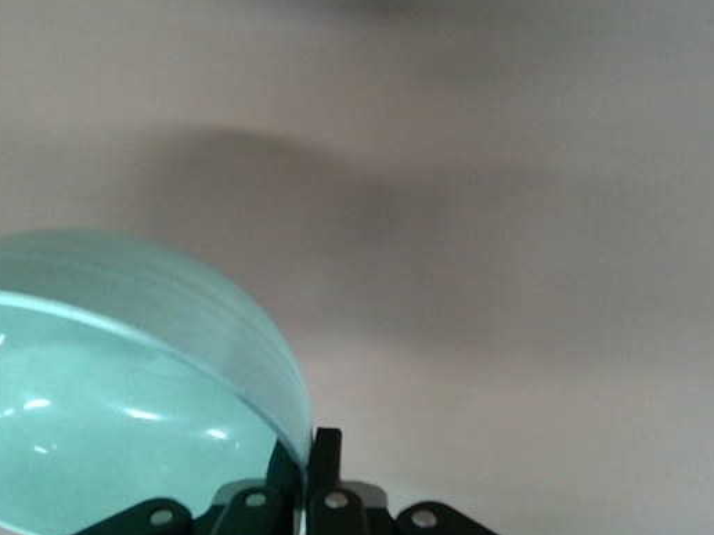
Find the distance between pixel column 51, row 324 and the camera. Write numbers in words. -> Seventeen centimetres
Pixel column 42, row 206 closer than 14 centimetres to the lens? (Y/N) -> N
What's the z-distance of pixel column 605, row 501 from the camera? Write numbers in words. -> Thirty-seven centimetres
I want to know how far pixel column 139, row 114 is from the camera. Write numbers in words. -> Twenty-three centimetres
What's the z-distance of pixel column 94, row 281 from the camera? Write numbers in words. -> Eleven centimetres
how far apart pixel column 444, row 516 and pixel column 605, row 501
Write numbers in words. -> Thirty-two centimetres
